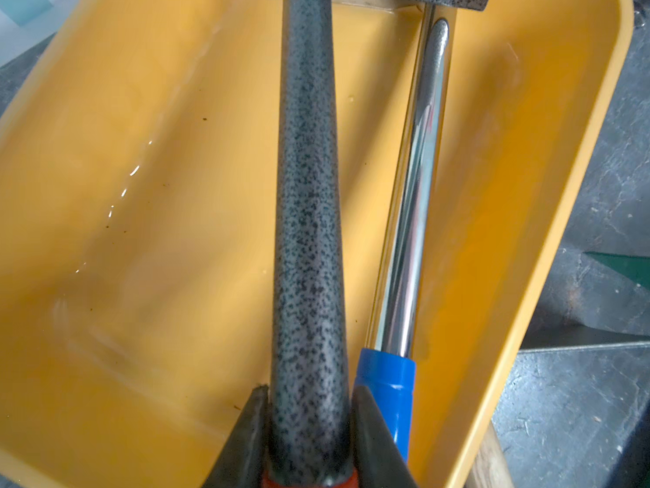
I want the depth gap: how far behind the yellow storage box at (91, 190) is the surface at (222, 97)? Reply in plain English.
The depth of the surface at (222, 97) minus the depth of the yellow storage box at (91, 190) comes out to 3.3 cm.
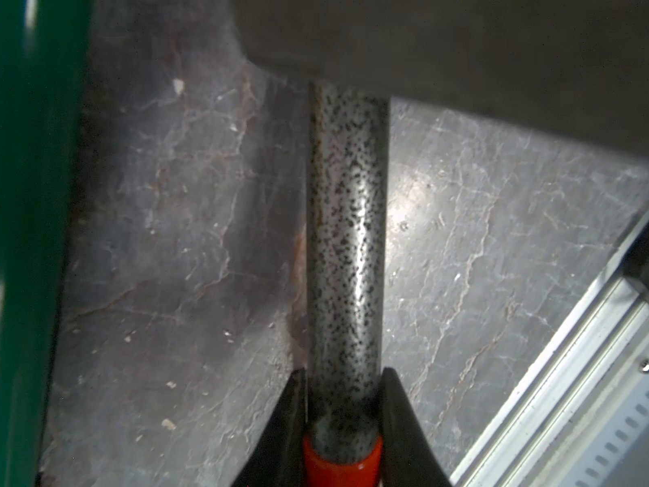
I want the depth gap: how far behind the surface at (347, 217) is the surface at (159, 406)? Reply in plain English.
The depth of the surface at (159, 406) minus the depth of the surface at (347, 217) comes out to 5.5 cm.
